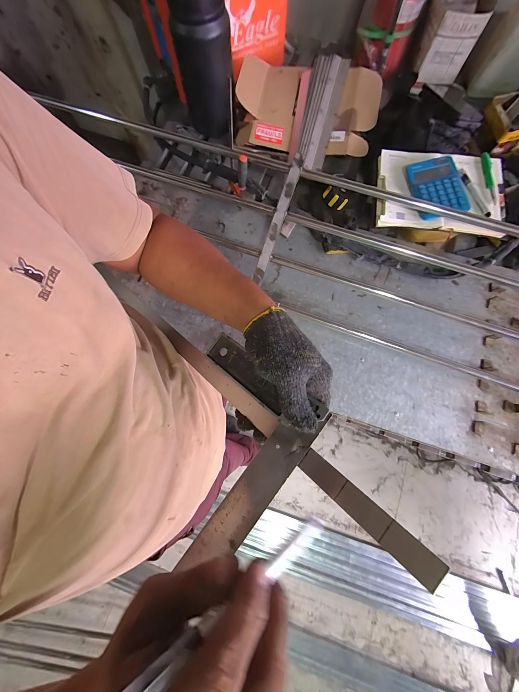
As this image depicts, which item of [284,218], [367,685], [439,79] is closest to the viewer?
[284,218]

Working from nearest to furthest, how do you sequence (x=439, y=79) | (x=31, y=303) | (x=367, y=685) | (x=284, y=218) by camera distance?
(x=31, y=303)
(x=284, y=218)
(x=439, y=79)
(x=367, y=685)

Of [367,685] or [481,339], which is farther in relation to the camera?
[367,685]

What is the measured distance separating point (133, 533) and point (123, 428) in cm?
11.8

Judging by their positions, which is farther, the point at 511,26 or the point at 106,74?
the point at 106,74

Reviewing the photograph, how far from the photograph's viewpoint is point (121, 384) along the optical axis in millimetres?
266

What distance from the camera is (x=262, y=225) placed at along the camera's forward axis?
64.3cm

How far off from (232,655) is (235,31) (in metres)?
1.181

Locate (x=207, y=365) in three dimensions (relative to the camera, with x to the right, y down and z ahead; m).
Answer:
(-0.077, 0.029, 0.362)

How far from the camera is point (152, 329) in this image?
38.6cm

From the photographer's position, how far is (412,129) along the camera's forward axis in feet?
1.988

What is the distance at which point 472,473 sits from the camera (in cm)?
127.1

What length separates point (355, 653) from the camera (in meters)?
1.116

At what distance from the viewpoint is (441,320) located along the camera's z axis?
1.879ft

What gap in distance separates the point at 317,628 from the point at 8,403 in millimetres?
1659

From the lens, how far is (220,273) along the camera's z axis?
30.2cm

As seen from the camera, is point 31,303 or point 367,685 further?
point 367,685

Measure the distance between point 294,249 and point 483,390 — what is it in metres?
0.542

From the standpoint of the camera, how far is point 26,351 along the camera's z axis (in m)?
0.182

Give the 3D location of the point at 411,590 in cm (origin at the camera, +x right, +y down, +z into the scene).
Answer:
(71.6, 115.0, 114.8)

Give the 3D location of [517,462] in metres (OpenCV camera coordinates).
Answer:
(0.529, 0.239, 0.501)

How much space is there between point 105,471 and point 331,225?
0.577 meters

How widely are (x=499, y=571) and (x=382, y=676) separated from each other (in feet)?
2.336
